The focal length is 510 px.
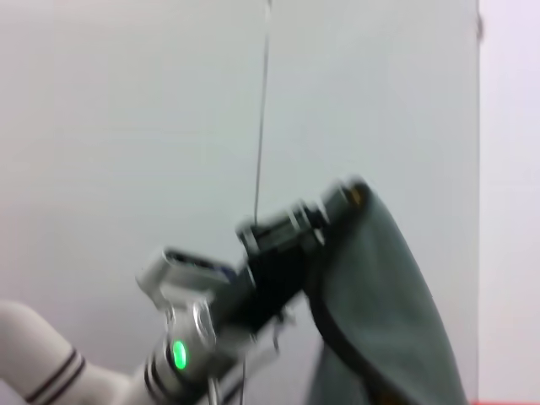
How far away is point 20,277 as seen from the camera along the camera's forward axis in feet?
2.26

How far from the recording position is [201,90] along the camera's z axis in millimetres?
802

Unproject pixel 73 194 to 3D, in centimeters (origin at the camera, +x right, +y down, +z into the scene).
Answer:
(-28.4, -1.4, 72.4)

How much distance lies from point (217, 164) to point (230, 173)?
2.5cm

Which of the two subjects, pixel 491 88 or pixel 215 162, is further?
pixel 491 88

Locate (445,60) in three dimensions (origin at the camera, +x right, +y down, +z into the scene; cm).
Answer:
(31.3, -26.5, 94.9)

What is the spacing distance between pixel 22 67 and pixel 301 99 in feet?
1.38

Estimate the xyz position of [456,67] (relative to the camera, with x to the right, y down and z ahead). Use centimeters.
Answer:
(33.5, -25.2, 95.3)

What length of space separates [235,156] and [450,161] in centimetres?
39.1

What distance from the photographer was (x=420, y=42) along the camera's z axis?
939 millimetres

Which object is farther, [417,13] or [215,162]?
[417,13]

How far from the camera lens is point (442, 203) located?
2.932ft

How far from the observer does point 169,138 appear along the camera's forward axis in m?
0.78

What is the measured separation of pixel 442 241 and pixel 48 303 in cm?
62.3

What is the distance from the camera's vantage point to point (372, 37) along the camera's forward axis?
35.85 inches

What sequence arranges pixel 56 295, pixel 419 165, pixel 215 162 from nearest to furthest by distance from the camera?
pixel 56 295 < pixel 215 162 < pixel 419 165

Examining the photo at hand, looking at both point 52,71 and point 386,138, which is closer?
point 52,71

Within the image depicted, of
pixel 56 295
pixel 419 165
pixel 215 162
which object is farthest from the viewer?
pixel 419 165

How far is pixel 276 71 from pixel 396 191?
0.943ft

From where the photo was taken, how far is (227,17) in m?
0.83

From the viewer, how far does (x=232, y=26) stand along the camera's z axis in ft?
2.74

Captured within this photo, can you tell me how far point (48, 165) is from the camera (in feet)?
2.37

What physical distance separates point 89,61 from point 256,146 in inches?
10.88
